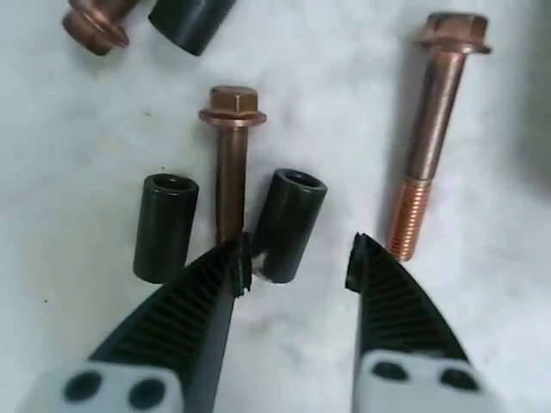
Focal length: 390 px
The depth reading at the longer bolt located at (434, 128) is 11 cm.
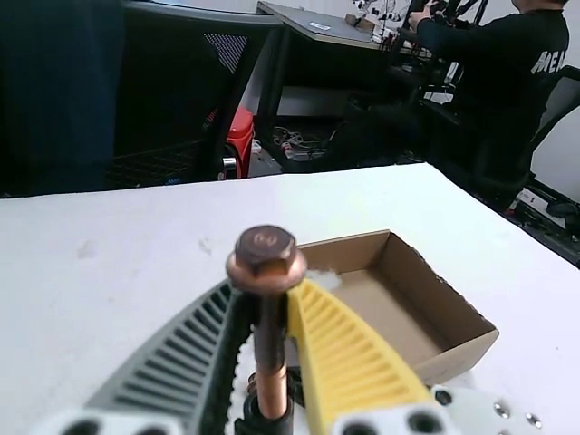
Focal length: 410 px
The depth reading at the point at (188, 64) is 60 cm.
